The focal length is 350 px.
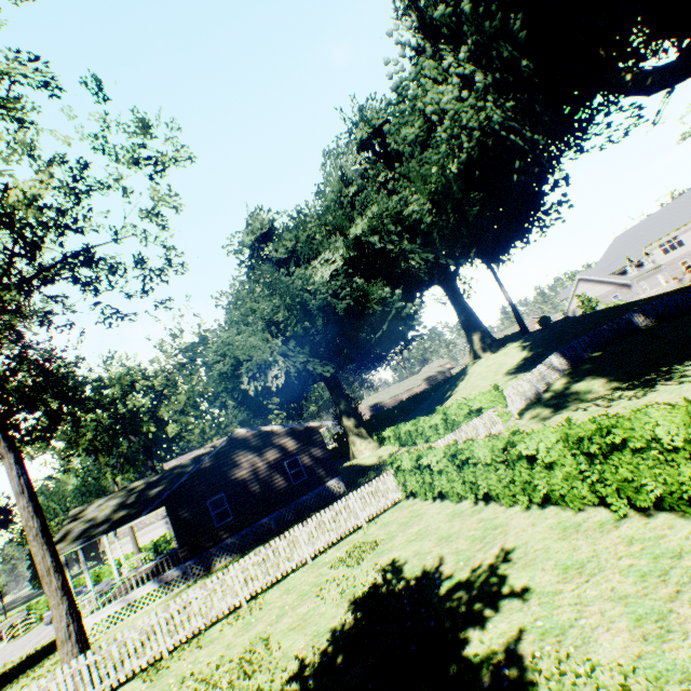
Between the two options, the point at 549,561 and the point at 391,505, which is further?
the point at 391,505

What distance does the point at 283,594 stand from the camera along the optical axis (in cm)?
1125

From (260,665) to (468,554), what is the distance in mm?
5350

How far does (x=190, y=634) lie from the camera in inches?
437

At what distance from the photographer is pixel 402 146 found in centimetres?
3203

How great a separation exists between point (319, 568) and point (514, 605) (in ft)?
25.7

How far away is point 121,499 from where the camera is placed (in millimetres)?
21875

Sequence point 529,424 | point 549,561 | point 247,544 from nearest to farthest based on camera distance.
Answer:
point 549,561
point 529,424
point 247,544

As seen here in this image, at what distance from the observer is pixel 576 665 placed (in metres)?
4.42

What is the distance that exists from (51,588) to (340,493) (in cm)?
1514

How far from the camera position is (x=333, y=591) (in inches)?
384

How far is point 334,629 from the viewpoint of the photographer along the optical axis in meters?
7.84

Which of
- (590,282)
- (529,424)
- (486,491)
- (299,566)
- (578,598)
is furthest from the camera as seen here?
(590,282)

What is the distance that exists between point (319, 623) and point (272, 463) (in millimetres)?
14709

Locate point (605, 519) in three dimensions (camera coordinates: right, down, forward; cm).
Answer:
(527, 354, 701)

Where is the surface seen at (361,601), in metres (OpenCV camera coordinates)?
(0.38, 6.22, 8.38)

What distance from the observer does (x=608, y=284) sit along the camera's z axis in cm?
5103

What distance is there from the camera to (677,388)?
40.2ft

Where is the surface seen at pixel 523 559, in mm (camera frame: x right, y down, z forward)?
(3612, 4359, 7027)

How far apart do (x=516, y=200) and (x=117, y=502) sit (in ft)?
120

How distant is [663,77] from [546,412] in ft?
49.7

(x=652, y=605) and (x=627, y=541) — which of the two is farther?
(x=627, y=541)

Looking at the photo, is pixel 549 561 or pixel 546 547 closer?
pixel 549 561
